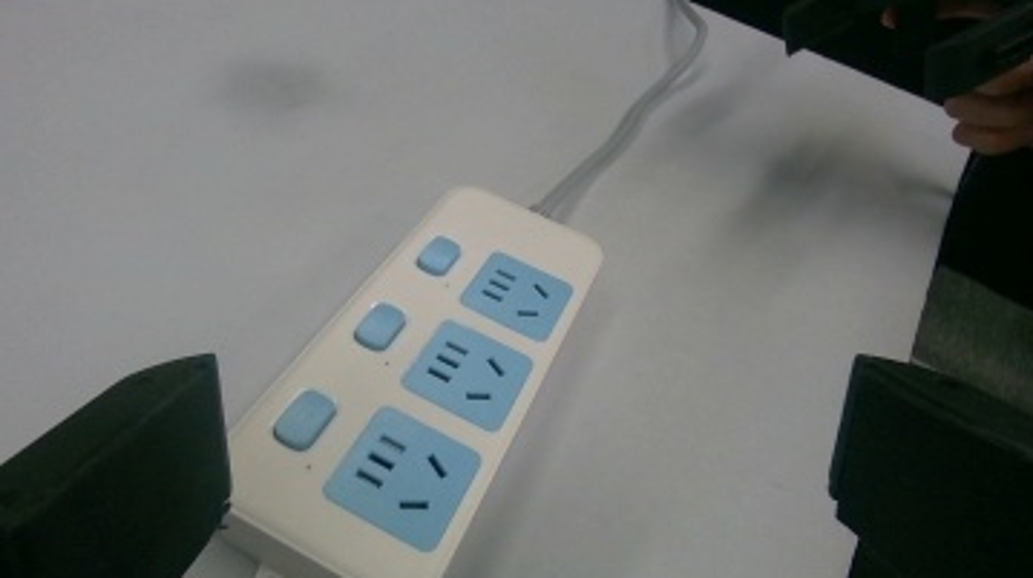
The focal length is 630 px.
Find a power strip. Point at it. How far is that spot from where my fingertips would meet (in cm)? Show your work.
Where the fingertips would meet: at (525, 375), depth: about 11.4 cm
Power strip: at (372, 441), depth: about 18.1 cm
Ahead = object depth - fingertip depth = 18.1 - 11.4 = 6.7 cm
Right of the fingertips: about -3.8 cm
Down from the fingertips: about 2.4 cm
Total distance = sqrt(ahead^2 + right^2 + down^2) = sqrt(6.7^2 + (-3.8)^2 + 2.4^2) = 8.1 cm
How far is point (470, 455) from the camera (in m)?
0.183
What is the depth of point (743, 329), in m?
0.286
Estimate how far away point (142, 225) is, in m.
0.259
